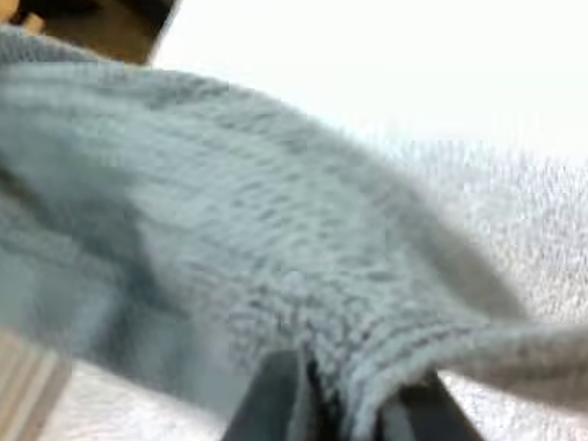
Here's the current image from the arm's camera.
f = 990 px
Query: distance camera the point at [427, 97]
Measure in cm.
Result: 53.2
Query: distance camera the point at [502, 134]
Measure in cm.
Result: 48.8
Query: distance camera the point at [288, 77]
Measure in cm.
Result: 61.9
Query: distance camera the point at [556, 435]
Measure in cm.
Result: 40.7
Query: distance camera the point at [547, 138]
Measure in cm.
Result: 46.9
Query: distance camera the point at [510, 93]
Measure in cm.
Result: 49.5
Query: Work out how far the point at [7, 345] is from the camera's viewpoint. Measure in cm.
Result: 68.4
